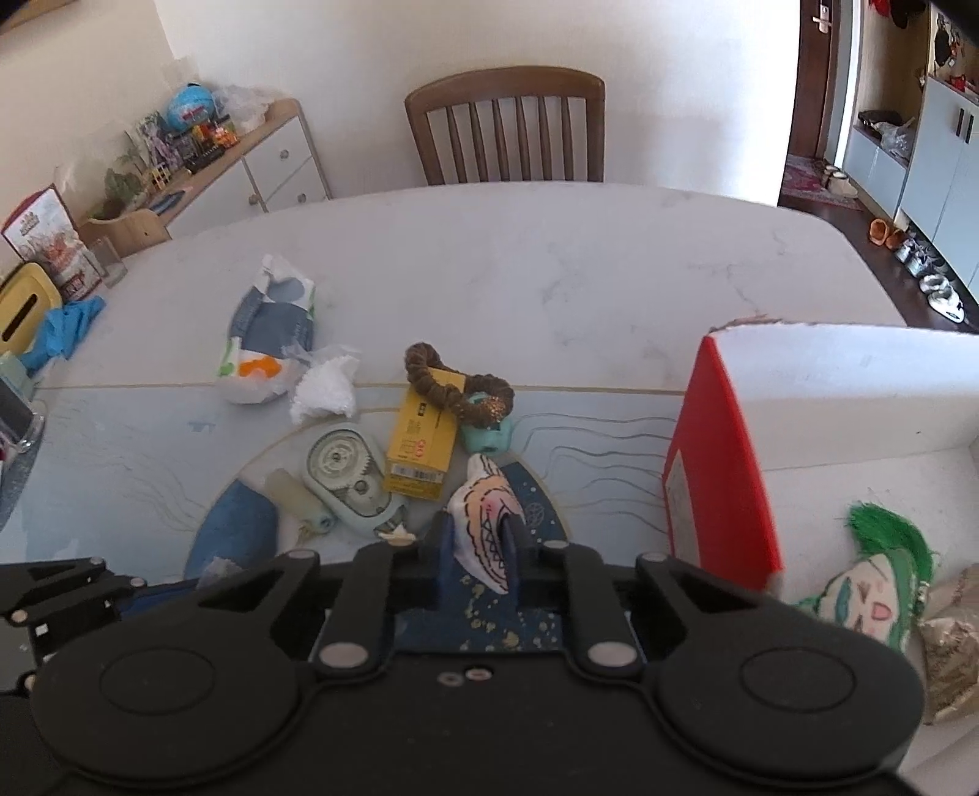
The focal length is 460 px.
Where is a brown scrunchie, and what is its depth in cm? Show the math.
Position in the image: (487, 413)
Edges: (405, 364), (508, 413)
Apparent size = √((508 - 405)² + (413 - 364)²) = 114 px
Actual size ≈ 6.2 cm
Distance = focal length × actual size / apparent size = 460 × 6.2 / 114 = 25.0 cm
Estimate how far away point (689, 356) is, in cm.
28.6
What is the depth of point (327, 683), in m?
0.050
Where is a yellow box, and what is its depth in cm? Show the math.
Position in the image: (423, 440)
Edges: (408, 495), (433, 405)
Apparent size = √((433 - 408)² + (495 - 405)²) = 93 px
Actual size ≈ 4.9 cm
Distance = focal length × actual size / apparent size = 460 × 4.9 / 93 = 24.2 cm
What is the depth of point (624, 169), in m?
1.016
